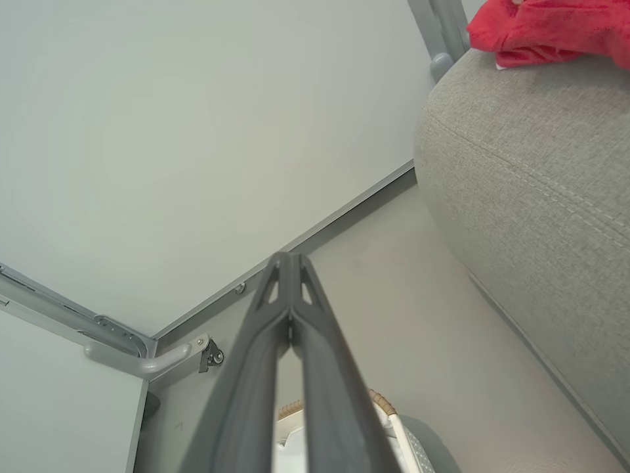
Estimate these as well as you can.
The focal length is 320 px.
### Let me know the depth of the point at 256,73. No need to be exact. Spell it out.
five hundred forty-three millimetres

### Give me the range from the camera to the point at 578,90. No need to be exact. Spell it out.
two hundred twenty-eight millimetres

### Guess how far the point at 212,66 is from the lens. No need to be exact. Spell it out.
five hundred twenty-one millimetres

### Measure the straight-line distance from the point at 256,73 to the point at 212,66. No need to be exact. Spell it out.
seventy-five millimetres

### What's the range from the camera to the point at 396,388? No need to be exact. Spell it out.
five hundred twenty-two millimetres

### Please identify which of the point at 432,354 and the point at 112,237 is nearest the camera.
the point at 432,354

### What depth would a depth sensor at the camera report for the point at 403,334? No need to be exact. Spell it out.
five hundred sixty-nine millimetres

